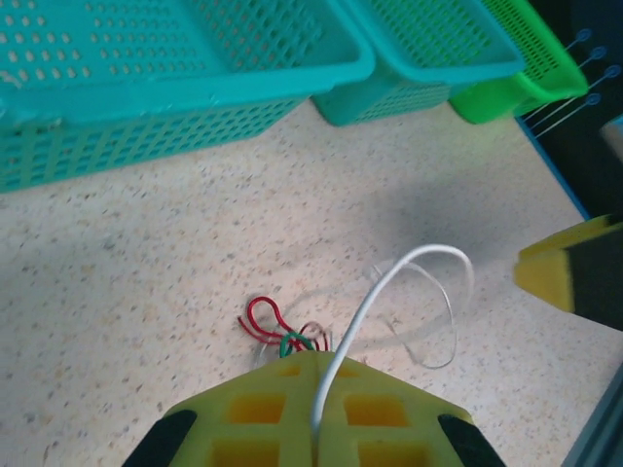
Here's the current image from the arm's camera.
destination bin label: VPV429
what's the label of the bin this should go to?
VPV429
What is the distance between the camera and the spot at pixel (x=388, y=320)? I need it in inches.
11.5 in
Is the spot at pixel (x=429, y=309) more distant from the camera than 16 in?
no
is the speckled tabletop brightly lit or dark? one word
bright
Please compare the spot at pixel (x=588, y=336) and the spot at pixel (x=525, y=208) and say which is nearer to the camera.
the spot at pixel (x=588, y=336)
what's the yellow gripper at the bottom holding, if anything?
it looks like it's holding a white cord between its fingers.
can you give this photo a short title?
gripper with cords near plastic baskets
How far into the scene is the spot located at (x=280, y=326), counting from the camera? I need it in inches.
9.7 in
